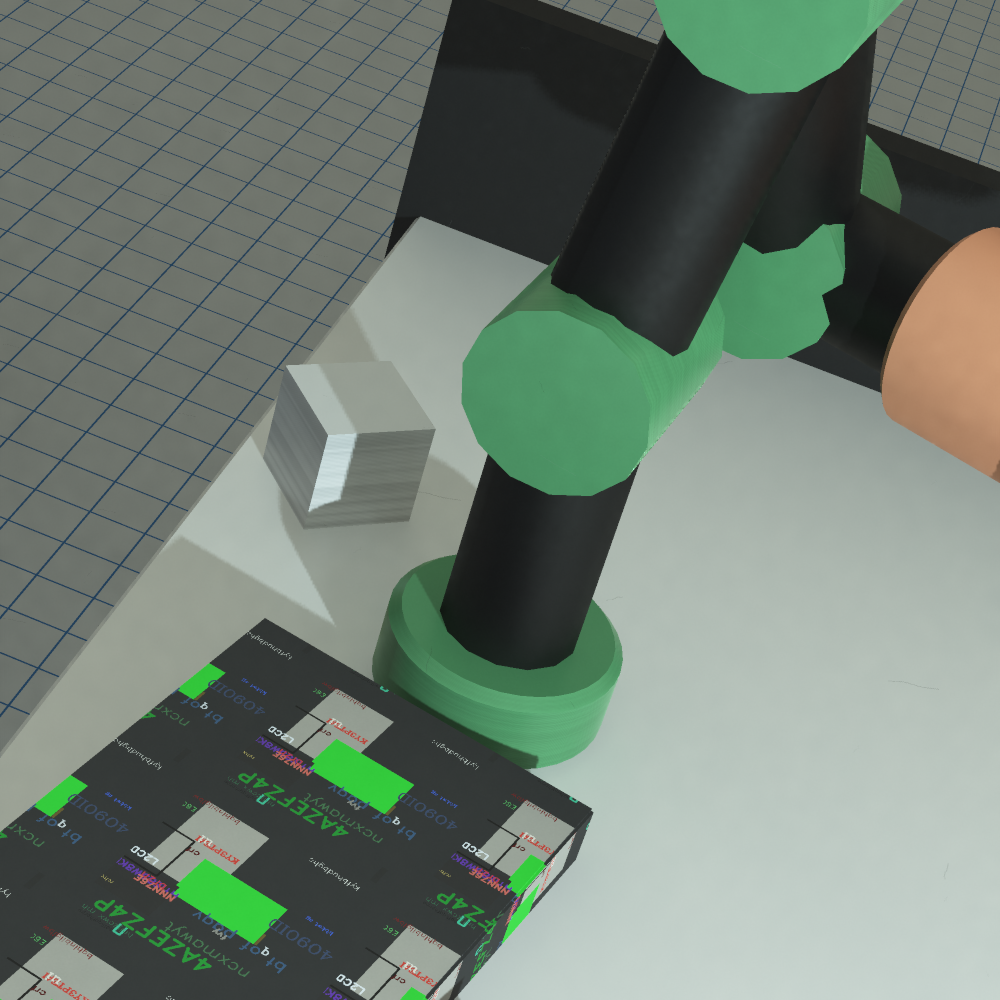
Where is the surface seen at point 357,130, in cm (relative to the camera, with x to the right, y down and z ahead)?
(-16.0, -41.5, 277.4)

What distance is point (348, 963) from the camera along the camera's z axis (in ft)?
2.48

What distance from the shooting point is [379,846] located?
0.80 metres

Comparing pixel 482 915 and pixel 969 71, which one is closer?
pixel 482 915

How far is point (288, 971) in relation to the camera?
2.448 feet

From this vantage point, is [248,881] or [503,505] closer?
[248,881]

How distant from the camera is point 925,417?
0.82 m

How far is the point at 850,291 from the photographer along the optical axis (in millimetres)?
834

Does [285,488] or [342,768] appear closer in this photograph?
[342,768]

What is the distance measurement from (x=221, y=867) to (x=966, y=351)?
28.9 centimetres

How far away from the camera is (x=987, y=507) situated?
1105mm

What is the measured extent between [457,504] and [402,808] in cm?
21.3

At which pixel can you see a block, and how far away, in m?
[348, 444], 0.946 m

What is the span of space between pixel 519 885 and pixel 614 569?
221mm

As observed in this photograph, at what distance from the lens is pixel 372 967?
2.481 feet

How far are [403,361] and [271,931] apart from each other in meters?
0.38

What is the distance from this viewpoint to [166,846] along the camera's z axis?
0.78 metres

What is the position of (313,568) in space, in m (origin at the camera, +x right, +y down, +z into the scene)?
(-0.071, 0.026, 0.946)
